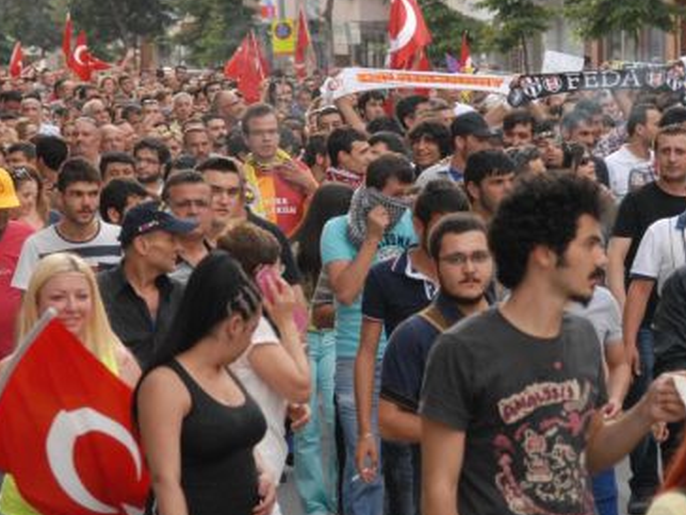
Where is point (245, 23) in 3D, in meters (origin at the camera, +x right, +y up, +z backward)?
(-3.00, 7.22, -72.22)

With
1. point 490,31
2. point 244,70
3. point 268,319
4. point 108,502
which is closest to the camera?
point 108,502

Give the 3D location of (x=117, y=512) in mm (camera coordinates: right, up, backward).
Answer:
(-664, -751, -6894)

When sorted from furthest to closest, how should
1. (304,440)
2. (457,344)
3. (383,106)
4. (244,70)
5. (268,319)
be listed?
(244,70) → (383,106) → (304,440) → (268,319) → (457,344)

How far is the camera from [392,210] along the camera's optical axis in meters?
10.2

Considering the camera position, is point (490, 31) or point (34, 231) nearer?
point (34, 231)

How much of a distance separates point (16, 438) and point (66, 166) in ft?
13.9

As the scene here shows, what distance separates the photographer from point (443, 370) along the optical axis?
578cm

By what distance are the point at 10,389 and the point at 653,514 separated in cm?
276

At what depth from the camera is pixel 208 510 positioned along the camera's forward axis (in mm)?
6445

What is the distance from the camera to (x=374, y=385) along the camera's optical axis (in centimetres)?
898

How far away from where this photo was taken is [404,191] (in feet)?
33.7

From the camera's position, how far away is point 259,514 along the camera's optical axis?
6558 mm

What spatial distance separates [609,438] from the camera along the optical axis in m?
5.85

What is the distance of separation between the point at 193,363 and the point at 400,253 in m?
3.34

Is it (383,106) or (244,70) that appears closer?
(383,106)

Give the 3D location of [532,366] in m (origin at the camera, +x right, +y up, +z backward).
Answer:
(0.47, -0.27, -5.77)

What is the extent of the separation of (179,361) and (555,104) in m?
16.2

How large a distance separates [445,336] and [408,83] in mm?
15831

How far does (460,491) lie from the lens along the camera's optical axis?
231 inches

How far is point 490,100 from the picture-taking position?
20436 millimetres

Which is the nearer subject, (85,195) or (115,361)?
(115,361)

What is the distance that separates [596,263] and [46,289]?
7.58 feet
